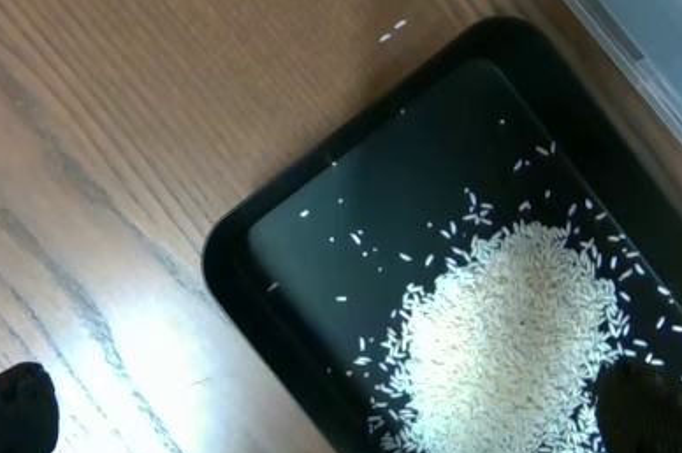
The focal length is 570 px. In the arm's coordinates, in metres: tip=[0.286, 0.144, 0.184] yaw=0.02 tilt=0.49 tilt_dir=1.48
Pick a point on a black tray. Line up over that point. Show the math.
Black tray: pixel (491, 100)
Going straight down, the gripper lands at: (297, 270)
Gap right in the image ≈ 0.098 m
Gap up in the image ≈ 0.085 m
Image right, in the arm's axes = (cos(yaw), sin(yaw)) = (cos(0.02), sin(0.02)) = (1.000, 0.020)
Image up, in the arm's axes = (-sin(yaw), cos(yaw)) = (-0.020, 1.000)
Move = gap right · image right + gap up · image up = 0.098 · (1.000, 0.020) + 0.085 · (-0.020, 1.000) = (0.096, 0.087) m
New position = tip + move = (0.286, 0.144) + (0.096, 0.087) = (0.382, 0.231) m
Length of the move = √(0.096² + 0.087²) = 0.130 m
Lined up before the move (within 0.02 m)? 0.130 ≥ 0.02, so no
